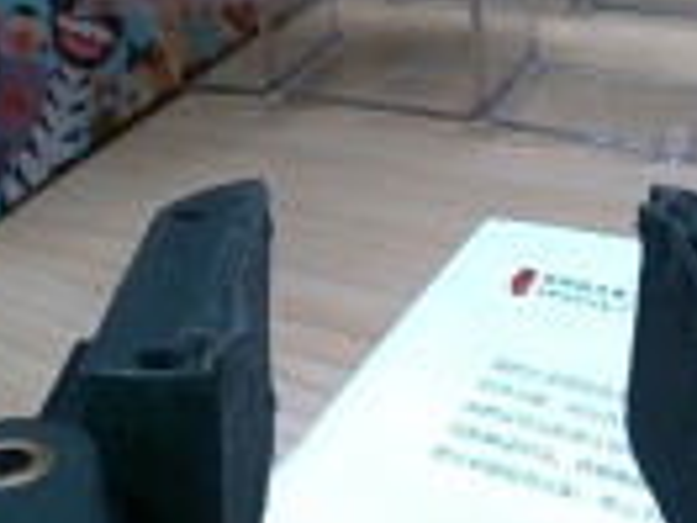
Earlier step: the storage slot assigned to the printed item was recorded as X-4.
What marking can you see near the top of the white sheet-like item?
It has a small red logo with dark lettering beside it.
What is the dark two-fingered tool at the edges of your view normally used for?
Gripping and holding objects
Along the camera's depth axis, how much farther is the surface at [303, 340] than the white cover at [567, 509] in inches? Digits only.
4.3
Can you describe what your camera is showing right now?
Two dark gripper fingers are over a pale wood-look surface with a white printed item between them, a colorful cartoon-patterned panel at the upper left, and clear structures in the background.
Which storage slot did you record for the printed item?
The recorded storage slot was X-4.
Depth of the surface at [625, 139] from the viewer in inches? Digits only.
14.0
